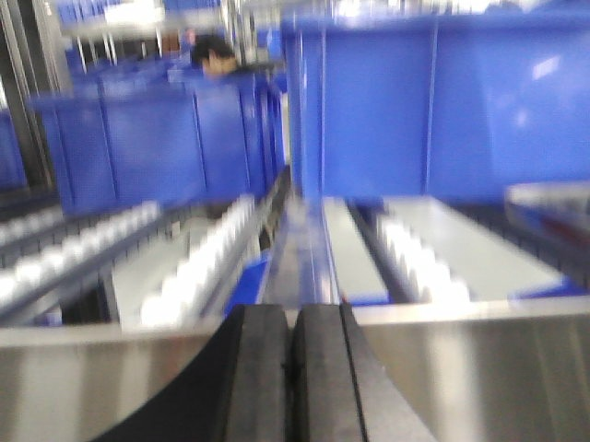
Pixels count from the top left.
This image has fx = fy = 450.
Question: How far apart are the spot at pixel (29, 270) and the spot at pixel (81, 355) in real space, point to point?
Answer: 0.268 m.

Question: So how far is the spot at pixel (220, 363) from the spot at pixel (365, 86)?
Answer: 0.376 m.

Question: At what distance from the camera does the spot at pixel (220, 363) appear?
Answer: 0.084 m.

Question: Quick one: depth of the spot at pixel (135, 359)?
Answer: 0.203 m.

Question: Compute the depth of the spot at pixel (365, 86) in camera coordinates.
Answer: 0.423 m.

Question: Need to know the nearer one: the spot at pixel (471, 105) or the spot at pixel (81, 355).
Answer: The spot at pixel (81, 355).

Question: Which of these two is further from the camera: the spot at pixel (29, 270), the spot at pixel (100, 335)?
Answer: The spot at pixel (29, 270).

